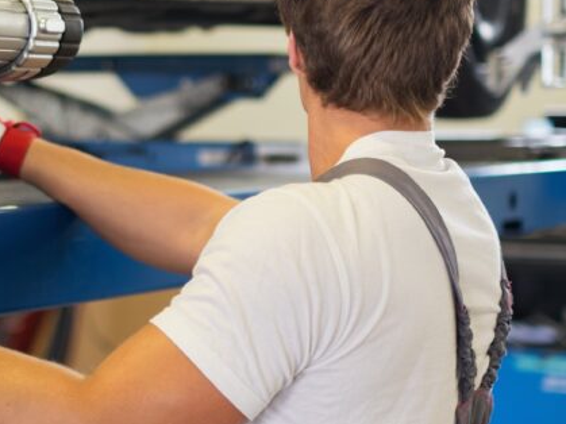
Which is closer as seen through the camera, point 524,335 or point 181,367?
point 181,367

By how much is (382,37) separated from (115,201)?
527mm

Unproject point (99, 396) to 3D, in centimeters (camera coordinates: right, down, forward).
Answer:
(-17, 17, 144)

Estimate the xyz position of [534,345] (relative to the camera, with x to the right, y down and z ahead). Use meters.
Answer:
(0.91, 0.48, 5.79)

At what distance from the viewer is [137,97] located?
14.9ft

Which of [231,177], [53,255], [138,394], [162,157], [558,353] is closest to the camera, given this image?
[138,394]

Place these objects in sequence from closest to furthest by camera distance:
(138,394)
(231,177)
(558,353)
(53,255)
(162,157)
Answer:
(138,394), (53,255), (231,177), (162,157), (558,353)

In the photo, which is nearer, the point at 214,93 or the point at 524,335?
the point at 214,93

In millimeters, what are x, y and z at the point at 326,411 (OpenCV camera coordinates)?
(42, 196, 1571)

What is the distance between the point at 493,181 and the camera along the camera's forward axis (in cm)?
276

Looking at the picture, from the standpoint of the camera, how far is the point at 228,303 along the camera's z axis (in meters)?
1.46

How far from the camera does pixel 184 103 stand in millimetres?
4078

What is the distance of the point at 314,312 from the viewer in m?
1.50

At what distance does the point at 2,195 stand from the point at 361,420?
0.75 meters

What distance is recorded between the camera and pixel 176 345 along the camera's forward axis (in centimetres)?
146

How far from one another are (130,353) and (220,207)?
613 mm

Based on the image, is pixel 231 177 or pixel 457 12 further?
pixel 231 177

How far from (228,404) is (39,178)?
25.9 inches

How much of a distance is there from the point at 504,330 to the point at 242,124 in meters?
5.51

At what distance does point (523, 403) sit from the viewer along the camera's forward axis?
225 inches

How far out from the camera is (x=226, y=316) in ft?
4.79

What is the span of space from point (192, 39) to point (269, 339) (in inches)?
256

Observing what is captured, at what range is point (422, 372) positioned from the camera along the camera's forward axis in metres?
1.62
